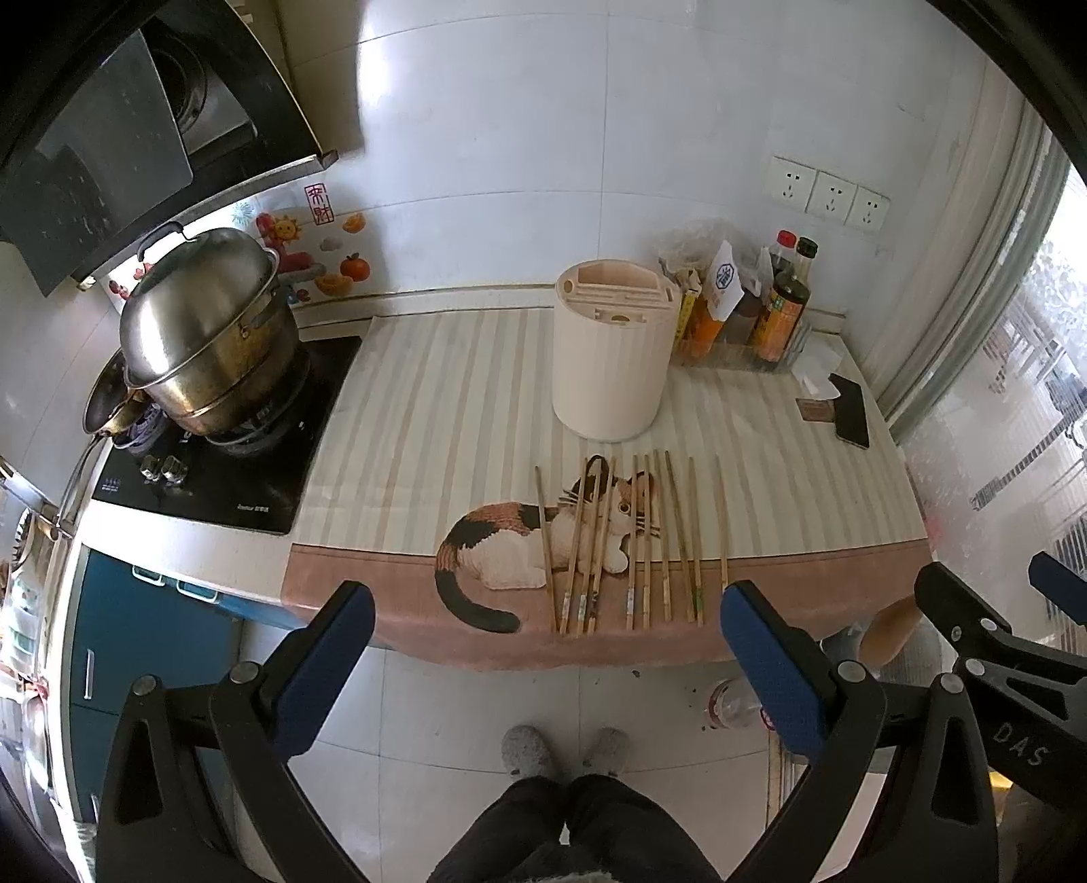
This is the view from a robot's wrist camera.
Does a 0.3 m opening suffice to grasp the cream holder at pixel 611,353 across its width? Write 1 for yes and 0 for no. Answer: 1
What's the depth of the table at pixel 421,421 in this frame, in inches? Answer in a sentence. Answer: The table at pixel 421,421 appears at a camera distance of 23.6 in.
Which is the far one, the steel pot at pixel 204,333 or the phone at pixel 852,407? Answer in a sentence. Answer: Out of the steel pot at pixel 204,333 and the phone at pixel 852,407, the one further from the camera is the phone.
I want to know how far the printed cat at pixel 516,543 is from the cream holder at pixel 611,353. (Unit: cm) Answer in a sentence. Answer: A string stretched from the printed cat at pixel 516,543 to the cream holder at pixel 611,353 would measure 25.1 cm.
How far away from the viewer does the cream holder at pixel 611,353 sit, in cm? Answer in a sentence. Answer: The cream holder at pixel 611,353 is at a depth of 43.8 cm.
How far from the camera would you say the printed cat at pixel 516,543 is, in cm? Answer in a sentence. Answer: In this image, the depth of the printed cat at pixel 516,543 is roughly 49.6 cm.
